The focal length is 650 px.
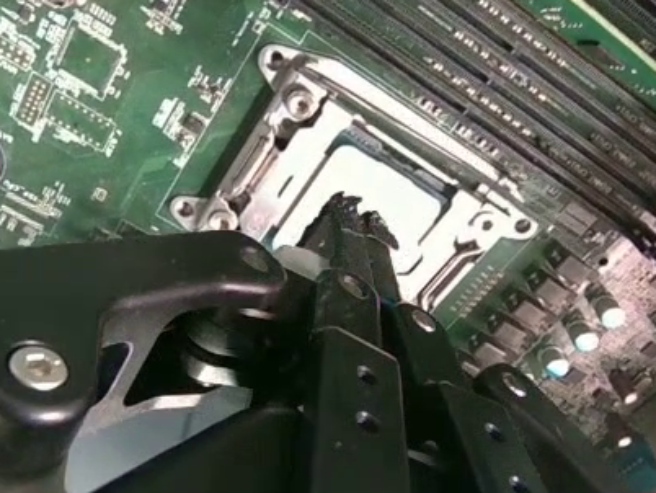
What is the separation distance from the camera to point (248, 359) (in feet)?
0.361

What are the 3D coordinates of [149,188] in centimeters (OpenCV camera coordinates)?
(-5.7, -1.9, 20.7)

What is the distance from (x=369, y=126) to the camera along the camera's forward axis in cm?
19.1

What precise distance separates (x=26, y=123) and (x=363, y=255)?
4.80 inches

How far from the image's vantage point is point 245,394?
0.110 m

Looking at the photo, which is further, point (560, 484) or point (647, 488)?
point (647, 488)

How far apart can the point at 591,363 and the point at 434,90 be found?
0.120m

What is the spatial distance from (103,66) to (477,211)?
0.396 feet

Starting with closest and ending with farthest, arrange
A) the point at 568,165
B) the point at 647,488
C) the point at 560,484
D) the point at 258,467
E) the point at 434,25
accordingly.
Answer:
the point at 258,467 < the point at 560,484 < the point at 434,25 < the point at 568,165 < the point at 647,488

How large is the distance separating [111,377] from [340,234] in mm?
67

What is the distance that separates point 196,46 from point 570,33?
0.331ft

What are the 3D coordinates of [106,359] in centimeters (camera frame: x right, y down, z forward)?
(-3.2, 1.6, 9.1)

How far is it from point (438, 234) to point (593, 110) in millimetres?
57

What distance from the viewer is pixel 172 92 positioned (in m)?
0.193

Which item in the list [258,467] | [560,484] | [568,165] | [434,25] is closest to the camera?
[258,467]

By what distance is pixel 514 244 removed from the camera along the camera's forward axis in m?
0.215

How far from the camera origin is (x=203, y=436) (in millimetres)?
78

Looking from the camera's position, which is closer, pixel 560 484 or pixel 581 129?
pixel 560 484

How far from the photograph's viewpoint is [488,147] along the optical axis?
0.199m

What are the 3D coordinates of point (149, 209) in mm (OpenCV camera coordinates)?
(-58, -12, 210)

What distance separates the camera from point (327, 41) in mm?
185

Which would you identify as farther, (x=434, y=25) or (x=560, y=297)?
(x=560, y=297)

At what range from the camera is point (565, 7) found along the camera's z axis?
15.6cm
